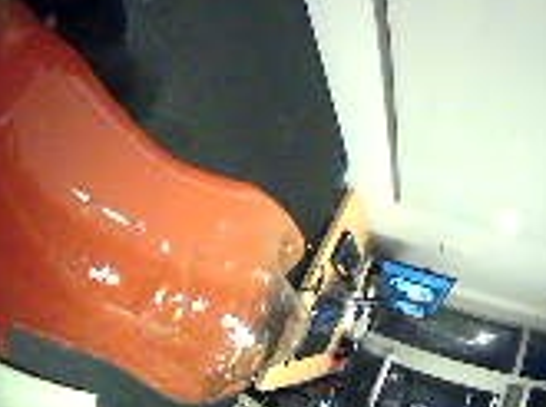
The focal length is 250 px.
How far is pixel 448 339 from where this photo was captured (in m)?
1.768

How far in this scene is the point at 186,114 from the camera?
1.132 ft

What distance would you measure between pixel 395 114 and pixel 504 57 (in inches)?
12.38

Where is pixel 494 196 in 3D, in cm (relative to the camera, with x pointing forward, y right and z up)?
(56.6, 66.2, 1.6)

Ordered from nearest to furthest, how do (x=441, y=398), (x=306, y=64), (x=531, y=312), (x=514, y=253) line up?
(x=306, y=64)
(x=514, y=253)
(x=531, y=312)
(x=441, y=398)

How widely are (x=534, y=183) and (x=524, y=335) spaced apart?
193.5 cm

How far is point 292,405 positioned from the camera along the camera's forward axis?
73.2 cm

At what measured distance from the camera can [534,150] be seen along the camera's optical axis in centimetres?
37.5

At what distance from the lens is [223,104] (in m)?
0.388

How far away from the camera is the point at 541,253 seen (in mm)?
596

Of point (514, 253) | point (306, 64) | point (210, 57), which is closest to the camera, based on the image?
point (210, 57)

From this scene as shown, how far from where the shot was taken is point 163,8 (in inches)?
10.56

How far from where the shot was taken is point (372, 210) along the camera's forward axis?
1.038m

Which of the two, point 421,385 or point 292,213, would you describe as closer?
point 292,213

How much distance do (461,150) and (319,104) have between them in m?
0.402

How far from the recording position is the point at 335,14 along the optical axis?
45.8 centimetres

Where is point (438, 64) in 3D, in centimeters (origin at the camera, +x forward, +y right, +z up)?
(40.2, 32.9, 29.8)

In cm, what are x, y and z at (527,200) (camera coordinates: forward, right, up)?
(48.8, 73.4, 0.3)

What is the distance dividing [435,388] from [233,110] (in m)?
3.273

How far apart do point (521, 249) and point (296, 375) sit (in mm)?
1021

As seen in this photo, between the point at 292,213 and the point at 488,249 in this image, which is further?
the point at 488,249

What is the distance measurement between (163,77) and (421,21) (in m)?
0.466

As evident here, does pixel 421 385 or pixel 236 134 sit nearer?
pixel 236 134
